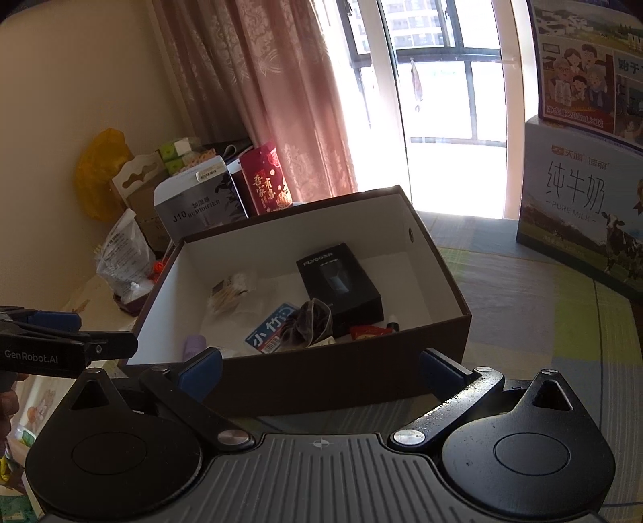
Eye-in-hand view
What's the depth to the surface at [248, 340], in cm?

36.4 cm

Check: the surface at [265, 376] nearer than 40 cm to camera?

Yes

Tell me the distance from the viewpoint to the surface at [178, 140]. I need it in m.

1.224 m

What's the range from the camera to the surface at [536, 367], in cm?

26.3 cm

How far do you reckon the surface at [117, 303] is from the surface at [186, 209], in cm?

86.6 cm

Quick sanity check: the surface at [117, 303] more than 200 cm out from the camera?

No

